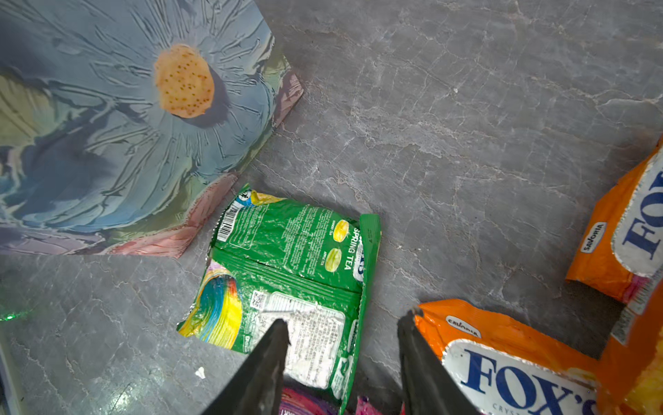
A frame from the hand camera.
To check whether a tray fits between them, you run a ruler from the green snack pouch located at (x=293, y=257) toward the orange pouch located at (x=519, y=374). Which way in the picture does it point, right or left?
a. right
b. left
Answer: a
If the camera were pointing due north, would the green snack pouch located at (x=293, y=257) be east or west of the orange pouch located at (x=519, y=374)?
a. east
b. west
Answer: b
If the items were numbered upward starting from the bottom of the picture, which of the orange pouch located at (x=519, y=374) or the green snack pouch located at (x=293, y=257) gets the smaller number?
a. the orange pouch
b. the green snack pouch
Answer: a
